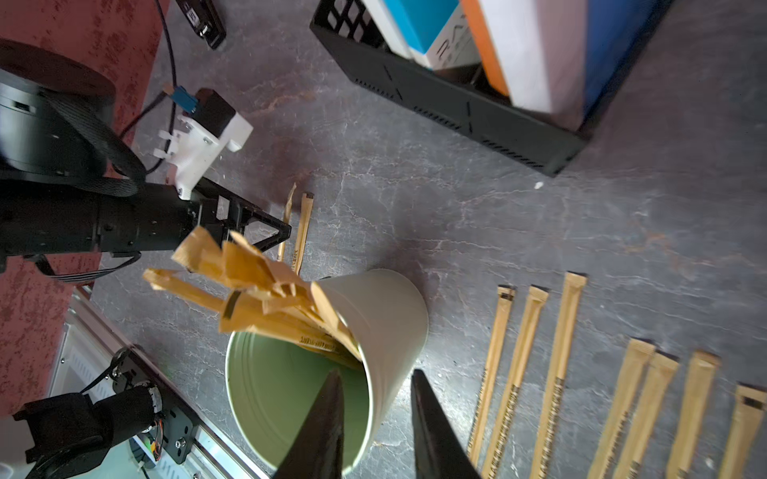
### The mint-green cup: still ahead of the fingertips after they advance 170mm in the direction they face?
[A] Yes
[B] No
B

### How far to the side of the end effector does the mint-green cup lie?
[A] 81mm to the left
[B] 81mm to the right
A

